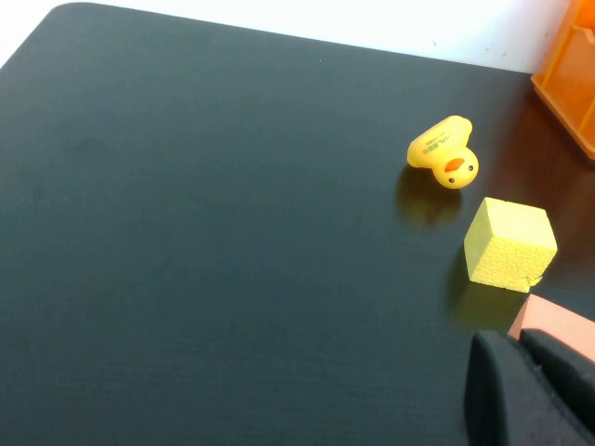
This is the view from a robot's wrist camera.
**What is the distance between the camera and the holder near (569, 75)?
Options: 20 in | 43 in**
20 in

**Is the distance from the camera to the orange cube near (558, 325) smaller than the distance from the camera to the spot at pixel (499, 160)?
Options: No | Yes**
Yes

**I'd like the distance from the camera to the spot at pixel (453, 210).
Options: 9 in | 15 in**
15 in

**Give the depth of the spot at pixel (448, 237) relative to the camera.
Options: 14 in | 27 in | 50 in | 8 in**
14 in

